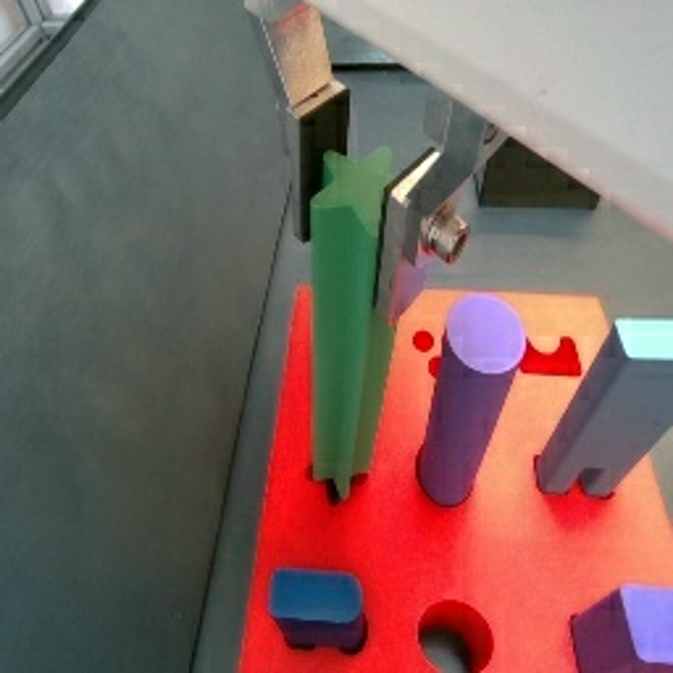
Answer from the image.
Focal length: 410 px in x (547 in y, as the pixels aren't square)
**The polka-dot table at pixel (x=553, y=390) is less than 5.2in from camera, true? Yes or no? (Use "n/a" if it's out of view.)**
n/a

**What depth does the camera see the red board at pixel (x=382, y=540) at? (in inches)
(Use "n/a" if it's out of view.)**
9.2in

